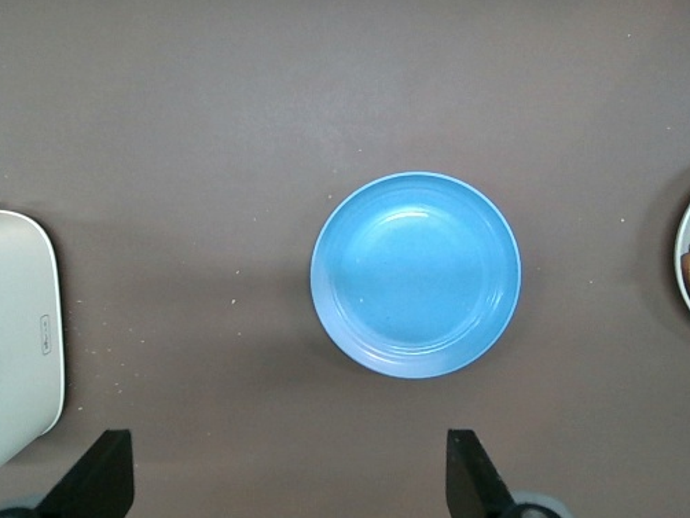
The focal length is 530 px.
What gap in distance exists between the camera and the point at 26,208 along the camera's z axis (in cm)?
51.7

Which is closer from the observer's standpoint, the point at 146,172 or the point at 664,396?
the point at 146,172

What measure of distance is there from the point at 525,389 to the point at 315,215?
27.6 cm

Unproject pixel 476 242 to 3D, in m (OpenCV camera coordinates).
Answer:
(0.126, -0.016, 0.517)

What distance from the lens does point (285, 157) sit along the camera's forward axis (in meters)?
0.514

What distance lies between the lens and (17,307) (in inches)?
17.59

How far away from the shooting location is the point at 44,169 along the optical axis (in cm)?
51.2

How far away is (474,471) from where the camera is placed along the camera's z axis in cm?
12.7

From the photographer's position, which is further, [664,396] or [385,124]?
[664,396]

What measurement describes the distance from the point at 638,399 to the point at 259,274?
0.404 m

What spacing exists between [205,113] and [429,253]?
256mm

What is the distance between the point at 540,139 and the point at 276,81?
0.260 meters

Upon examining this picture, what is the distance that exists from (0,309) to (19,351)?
0.150ft

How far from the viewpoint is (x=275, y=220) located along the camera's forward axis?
52.3cm

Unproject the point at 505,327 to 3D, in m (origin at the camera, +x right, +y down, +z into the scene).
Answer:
(0.152, 0.065, 0.515)

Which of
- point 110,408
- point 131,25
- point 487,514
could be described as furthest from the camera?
point 110,408

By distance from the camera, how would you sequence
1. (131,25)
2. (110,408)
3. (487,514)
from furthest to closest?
(110,408), (131,25), (487,514)

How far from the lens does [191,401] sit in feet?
1.798

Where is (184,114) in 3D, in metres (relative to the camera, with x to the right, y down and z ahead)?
(-0.156, -0.140, 0.507)

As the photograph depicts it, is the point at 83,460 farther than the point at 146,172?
No

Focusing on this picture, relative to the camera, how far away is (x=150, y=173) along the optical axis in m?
0.514

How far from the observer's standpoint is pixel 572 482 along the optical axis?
0.564 meters

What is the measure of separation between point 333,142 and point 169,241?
18.9 centimetres
